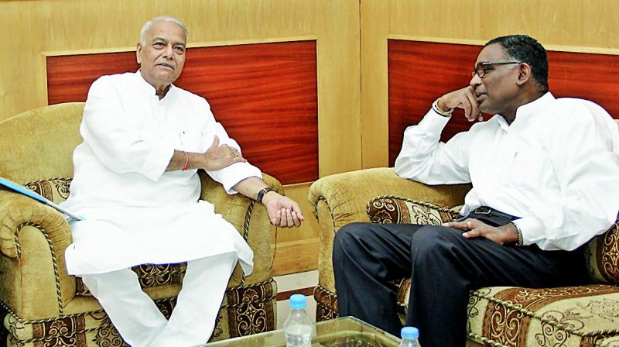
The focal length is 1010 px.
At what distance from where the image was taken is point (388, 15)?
4820mm

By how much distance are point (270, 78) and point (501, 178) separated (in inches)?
64.2

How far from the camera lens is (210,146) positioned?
3.90 meters

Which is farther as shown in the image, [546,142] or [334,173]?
[334,173]

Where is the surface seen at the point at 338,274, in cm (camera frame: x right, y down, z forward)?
(10, 34, 338)

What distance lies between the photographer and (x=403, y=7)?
4.71 metres

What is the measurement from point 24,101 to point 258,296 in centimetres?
135

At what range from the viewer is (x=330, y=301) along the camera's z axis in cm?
363

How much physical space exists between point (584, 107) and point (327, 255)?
3.39ft

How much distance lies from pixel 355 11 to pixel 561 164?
197cm

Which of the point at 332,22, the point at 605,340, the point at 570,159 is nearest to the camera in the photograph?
the point at 605,340

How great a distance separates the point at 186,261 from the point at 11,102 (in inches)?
47.8

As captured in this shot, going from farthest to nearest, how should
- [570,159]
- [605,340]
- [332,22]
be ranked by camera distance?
[332,22] → [570,159] → [605,340]

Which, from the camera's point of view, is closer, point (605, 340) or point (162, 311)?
point (605, 340)

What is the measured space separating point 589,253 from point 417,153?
0.76m

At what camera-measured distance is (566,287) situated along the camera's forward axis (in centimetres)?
314

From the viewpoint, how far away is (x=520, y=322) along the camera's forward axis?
2.89 metres

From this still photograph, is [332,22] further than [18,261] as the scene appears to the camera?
Yes

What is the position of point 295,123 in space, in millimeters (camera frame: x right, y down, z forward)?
(-69, -241, 4898)

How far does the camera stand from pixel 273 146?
4.85m

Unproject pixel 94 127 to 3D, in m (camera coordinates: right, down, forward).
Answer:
(-0.78, -0.17, 3.67)

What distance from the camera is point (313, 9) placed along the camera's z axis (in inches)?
191

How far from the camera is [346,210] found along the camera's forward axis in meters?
3.60
